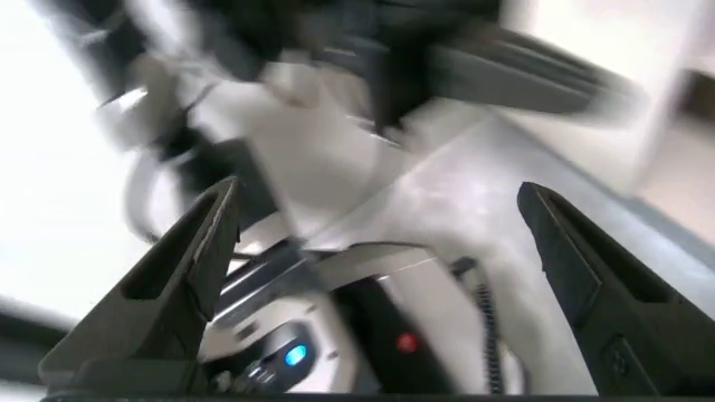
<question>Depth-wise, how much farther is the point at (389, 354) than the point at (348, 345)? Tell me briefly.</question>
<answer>22 cm more distance.</answer>
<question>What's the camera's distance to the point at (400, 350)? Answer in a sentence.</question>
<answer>I'd say 74 cm.</answer>
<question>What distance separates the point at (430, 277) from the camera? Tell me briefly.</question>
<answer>Somewhere near 82 cm.</answer>
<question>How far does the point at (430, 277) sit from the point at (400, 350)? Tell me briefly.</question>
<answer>Straight line: 17 cm.</answer>
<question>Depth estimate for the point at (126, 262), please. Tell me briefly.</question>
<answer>Looks like 95 cm.</answer>
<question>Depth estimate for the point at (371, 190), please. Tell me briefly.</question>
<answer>About 121 cm from the camera.</answer>
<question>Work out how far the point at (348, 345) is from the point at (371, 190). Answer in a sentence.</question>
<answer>They're about 73 cm apart.</answer>
